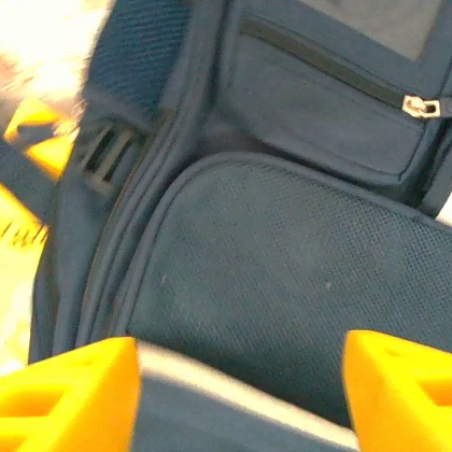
For alignment with the backpack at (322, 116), how much vertical motion in the tool frame does the gripper need? Give it in millimetres.
20 millimeters up.
Which direction, left or right, aligns the end effector with the backpack?
1. right
2. left
1. right
how far ahead along the gripper direction is the backpack
1. 130 millimeters
2. 280 millimeters
1. 130 millimeters
